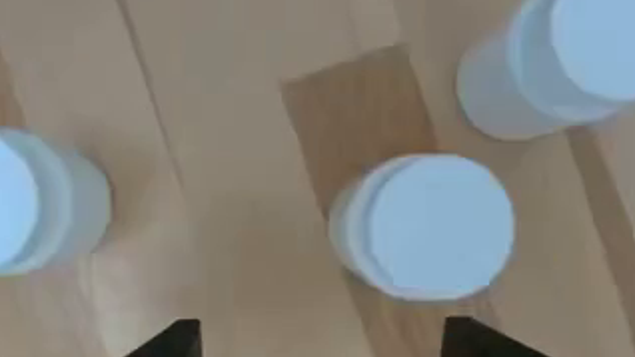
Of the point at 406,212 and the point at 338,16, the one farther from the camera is the point at 338,16.
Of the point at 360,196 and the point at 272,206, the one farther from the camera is the point at 272,206.
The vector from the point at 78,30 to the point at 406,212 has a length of 13.7 cm.
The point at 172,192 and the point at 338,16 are 8.4 cm apart.
